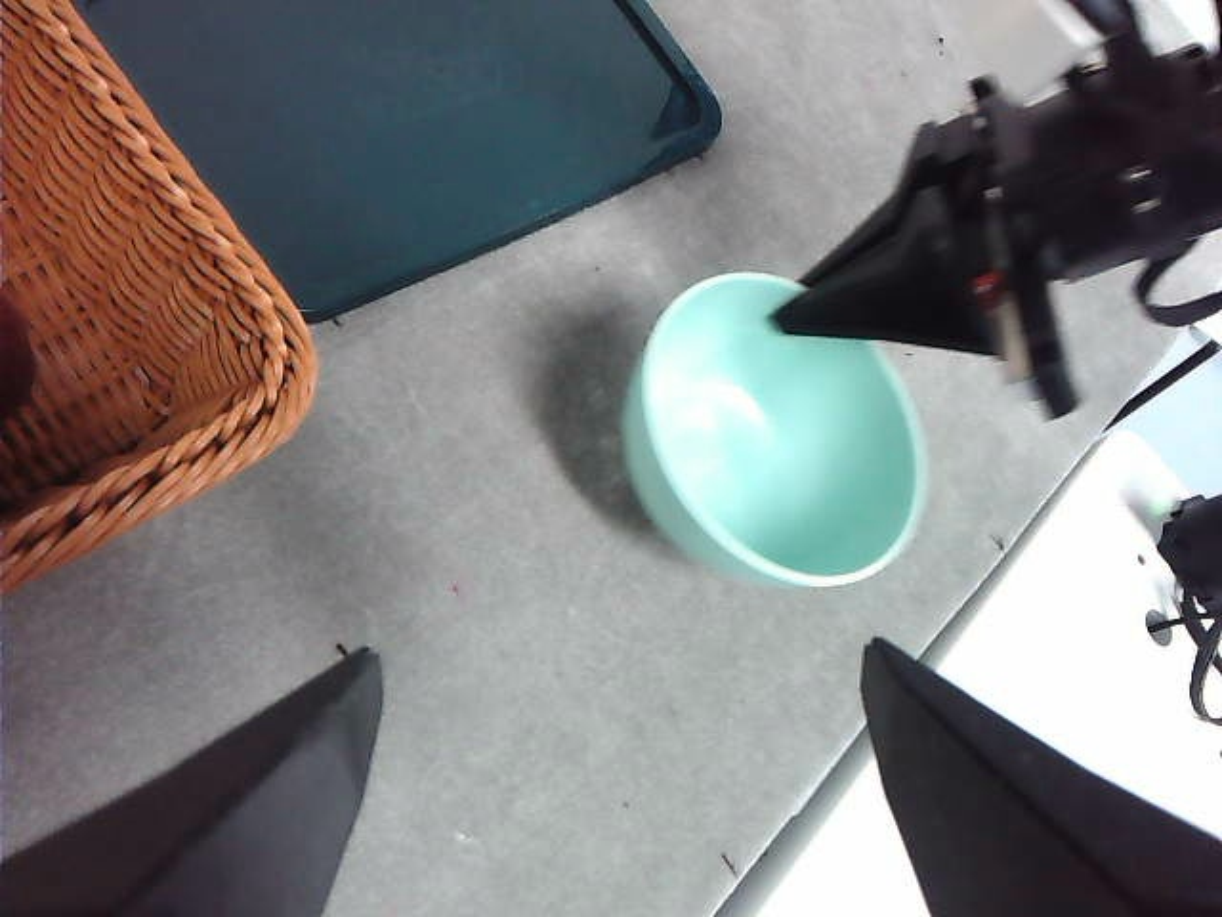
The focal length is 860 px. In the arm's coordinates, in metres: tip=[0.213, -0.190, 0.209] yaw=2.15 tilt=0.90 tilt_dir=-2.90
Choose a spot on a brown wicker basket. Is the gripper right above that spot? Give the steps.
Brown wicker basket: at (172, 344)
Going straight down, the gripper lands at: (406, 805)
Offset right in the image ≈ -0.092 m
Offset up in the image ≈ 0.127 m
Image right, in the arm's axes = (cos(yaw), sin(yaw)) = (cos(2.15), sin(2.15)) = (-0.547, 0.837)
Image up, in the arm's axes = (-sin(yaw), cos(yaw)) = (-0.837, -0.547)
Move = offset right × image right + offset up × image up = -0.092 × (-0.547, 0.837) + 0.127 × (-0.837, -0.547) = (-0.056, -0.146) m
Target = tip + move = (0.213, -0.190) + (-0.056, -0.146) = (0.157, -0.336) m
Distance to move = √((-0.056)² + (-0.146)²) = 0.156 m
Lined up (within 0.02 m)? 0.156 ≥ 0.02, so no
